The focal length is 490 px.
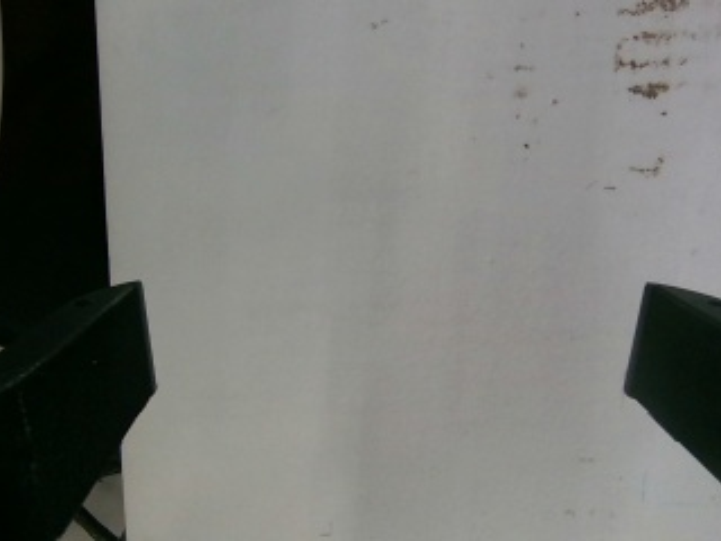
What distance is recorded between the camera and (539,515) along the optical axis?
9.18 inches

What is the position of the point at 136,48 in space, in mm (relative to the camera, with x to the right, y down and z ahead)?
(-96, -96, 206)

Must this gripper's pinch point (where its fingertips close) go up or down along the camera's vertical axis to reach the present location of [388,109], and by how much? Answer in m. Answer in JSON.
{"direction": "up", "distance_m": 0.075}

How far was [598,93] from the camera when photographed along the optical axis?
0.689 ft

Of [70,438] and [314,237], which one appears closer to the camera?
[70,438]

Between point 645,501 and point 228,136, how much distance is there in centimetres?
25.4

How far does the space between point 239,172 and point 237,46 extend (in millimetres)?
53

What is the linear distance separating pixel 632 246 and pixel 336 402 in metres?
0.148

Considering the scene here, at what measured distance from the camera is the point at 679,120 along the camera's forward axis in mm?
212

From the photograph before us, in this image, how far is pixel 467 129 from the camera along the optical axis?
8.32 inches

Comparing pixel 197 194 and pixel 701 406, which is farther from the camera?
pixel 197 194

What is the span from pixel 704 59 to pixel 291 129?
0.175 meters

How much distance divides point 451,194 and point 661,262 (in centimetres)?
9.7

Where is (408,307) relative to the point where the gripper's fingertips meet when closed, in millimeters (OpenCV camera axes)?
(17, 10, 108)

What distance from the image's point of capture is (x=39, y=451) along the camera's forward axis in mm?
62

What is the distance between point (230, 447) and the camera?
228mm

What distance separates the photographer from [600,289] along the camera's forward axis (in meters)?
0.221

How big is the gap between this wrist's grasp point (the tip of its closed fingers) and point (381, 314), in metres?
0.109

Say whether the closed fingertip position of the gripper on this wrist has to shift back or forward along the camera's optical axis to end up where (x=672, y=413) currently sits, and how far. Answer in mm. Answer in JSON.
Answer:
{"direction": "back", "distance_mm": 24}

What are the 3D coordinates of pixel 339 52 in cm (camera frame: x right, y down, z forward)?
(-0.9, -9.2, 20.7)

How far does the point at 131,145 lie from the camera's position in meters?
0.211

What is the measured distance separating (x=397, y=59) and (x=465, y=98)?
0.033 m

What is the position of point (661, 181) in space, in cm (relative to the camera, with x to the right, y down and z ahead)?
(12.9, -3.8, 21.5)

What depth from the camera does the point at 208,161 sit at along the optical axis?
0.695 ft
